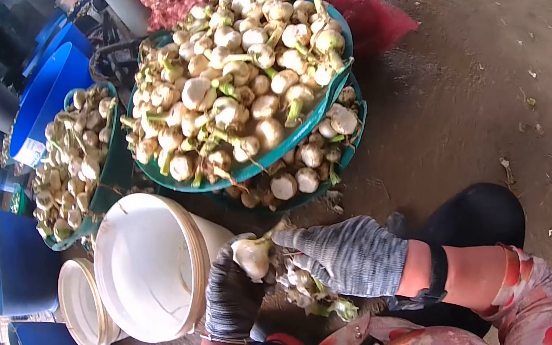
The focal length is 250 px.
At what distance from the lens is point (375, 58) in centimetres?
81.2

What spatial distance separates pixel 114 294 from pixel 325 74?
67.3cm

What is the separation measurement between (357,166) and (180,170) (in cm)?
52.5

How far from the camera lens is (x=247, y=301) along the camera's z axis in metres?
0.307

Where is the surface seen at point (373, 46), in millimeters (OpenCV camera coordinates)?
(336, -480, 794)

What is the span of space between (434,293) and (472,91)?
3.032 feet

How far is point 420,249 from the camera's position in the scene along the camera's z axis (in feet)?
0.758

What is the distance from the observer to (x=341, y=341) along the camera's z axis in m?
0.331

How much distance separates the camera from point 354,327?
0.341m

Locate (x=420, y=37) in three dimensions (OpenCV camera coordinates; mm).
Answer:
(596, -624, 854)

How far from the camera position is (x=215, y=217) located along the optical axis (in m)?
0.885

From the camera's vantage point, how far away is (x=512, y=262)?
0.603 feet

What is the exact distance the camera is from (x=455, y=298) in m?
0.200

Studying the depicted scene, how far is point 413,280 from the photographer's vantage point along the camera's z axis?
218 millimetres

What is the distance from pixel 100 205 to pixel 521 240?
0.867 m

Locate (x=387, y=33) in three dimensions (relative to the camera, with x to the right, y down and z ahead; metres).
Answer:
(0.377, -0.519, 0.742)

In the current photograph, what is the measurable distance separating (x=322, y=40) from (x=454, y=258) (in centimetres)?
40.9
